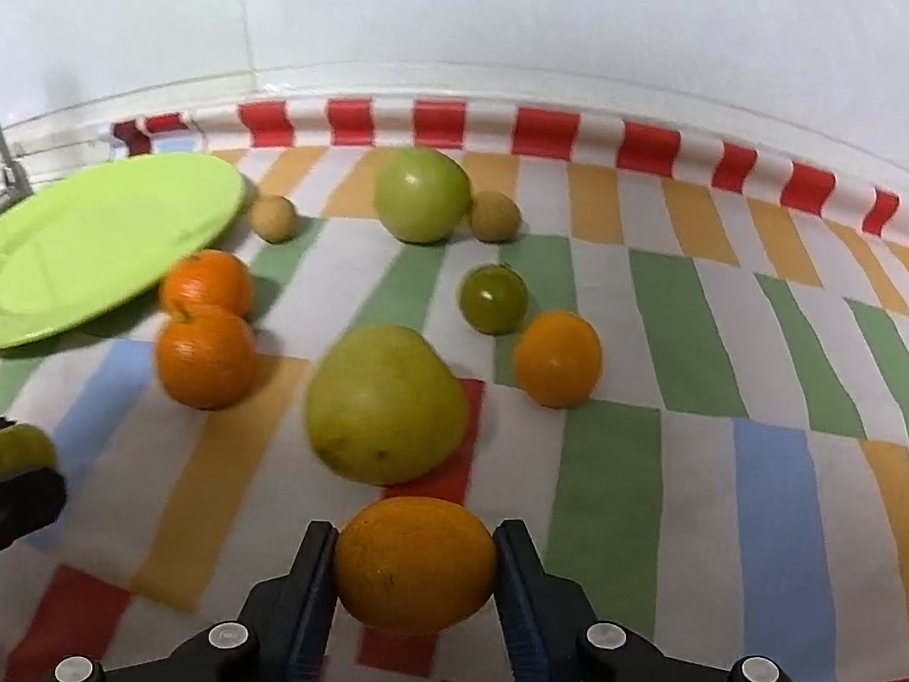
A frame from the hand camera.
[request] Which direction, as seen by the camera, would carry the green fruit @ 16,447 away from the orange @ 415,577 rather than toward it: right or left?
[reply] left
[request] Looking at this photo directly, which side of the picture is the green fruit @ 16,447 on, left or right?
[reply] left
